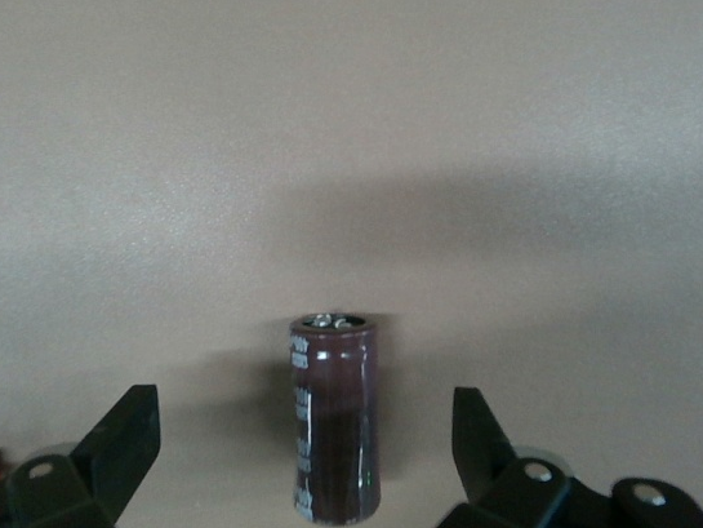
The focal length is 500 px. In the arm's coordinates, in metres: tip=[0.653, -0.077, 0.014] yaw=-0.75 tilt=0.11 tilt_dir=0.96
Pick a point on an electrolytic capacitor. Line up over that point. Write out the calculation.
Electrolytic capacitor: pixel (334, 347)
Where the gripper would land: (305, 414)
Error right in the picture ~ 0.010 m
Error up in the picture ~ 0.024 m
Picture right, in the arm's axes = (cos(yaw), sin(yaw)) = (cos(-0.75), sin(-0.75)) = (0.732, -0.682)
Picture up, in the arm's axes = (-sin(yaw), cos(yaw)) = (0.682, 0.732)
Move = error right * picture right + error up * picture up = 0.010 * (0.732, -0.682) + 0.024 * (0.682, 0.732) = (0.024, 0.011) m
New position = tip + move = (0.653, -0.077) + (0.024, 0.011) = (0.677, -0.066) m
Distance to move = sqrt(0.024**2 + 0.011**2) = 0.026 m
Lined up already (within 0.02 m)? 0.026 >= 0.02, so no
